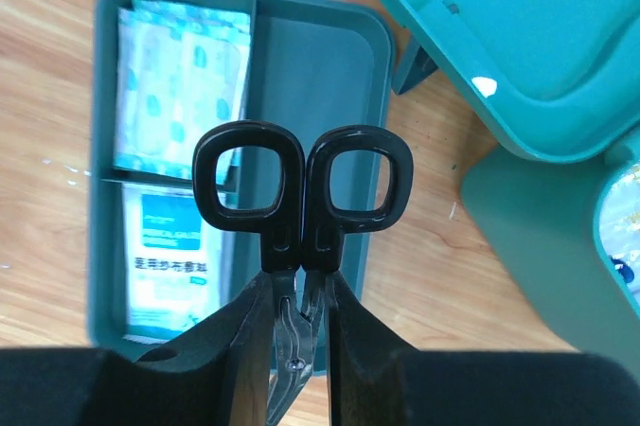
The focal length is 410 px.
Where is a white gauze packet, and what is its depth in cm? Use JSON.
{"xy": [173, 243], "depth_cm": 24.3}
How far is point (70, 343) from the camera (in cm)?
26.0
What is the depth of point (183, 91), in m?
0.23
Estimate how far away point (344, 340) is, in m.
0.08
